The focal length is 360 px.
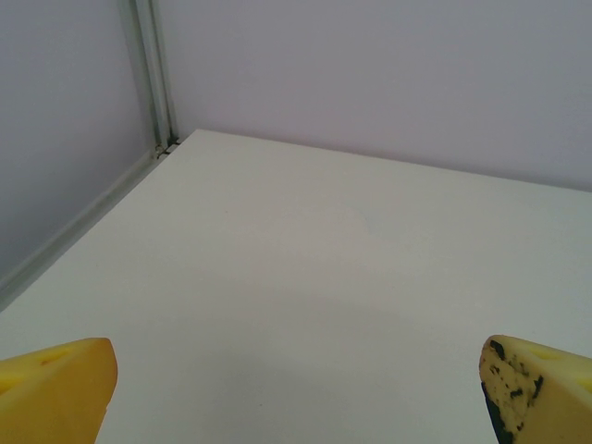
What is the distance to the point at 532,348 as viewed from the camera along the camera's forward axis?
0.255 feet

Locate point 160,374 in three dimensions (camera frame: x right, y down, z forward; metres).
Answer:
(-0.087, 0.099, 0.236)

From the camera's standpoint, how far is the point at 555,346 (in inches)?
10.46

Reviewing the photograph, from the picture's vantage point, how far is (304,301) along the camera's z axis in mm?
288

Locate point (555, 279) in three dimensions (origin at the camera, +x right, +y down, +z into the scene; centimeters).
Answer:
(23.3, 5.1, 31.8)

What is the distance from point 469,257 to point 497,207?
0.336 feet

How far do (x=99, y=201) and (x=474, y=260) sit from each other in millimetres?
411

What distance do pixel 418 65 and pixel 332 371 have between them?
0.34m

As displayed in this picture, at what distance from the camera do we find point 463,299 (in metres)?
0.30

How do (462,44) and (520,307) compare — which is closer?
(520,307)

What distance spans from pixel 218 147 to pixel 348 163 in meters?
0.17

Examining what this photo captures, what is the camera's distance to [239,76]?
18.10 inches

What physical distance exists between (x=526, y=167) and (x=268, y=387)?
0.42 meters

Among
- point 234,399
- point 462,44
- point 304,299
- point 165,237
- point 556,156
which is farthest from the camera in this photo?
point 556,156

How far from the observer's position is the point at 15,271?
0.33 meters

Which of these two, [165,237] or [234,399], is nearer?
[234,399]

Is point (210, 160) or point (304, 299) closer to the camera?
point (304, 299)

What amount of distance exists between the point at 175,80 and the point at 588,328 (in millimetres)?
513

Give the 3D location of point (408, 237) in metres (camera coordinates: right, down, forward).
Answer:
(0.113, 0.015, 0.354)

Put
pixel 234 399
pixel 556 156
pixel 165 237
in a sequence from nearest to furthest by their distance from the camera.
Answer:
pixel 234 399
pixel 165 237
pixel 556 156

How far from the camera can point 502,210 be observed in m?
0.40

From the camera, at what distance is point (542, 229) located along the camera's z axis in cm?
37.3

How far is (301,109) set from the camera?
470mm
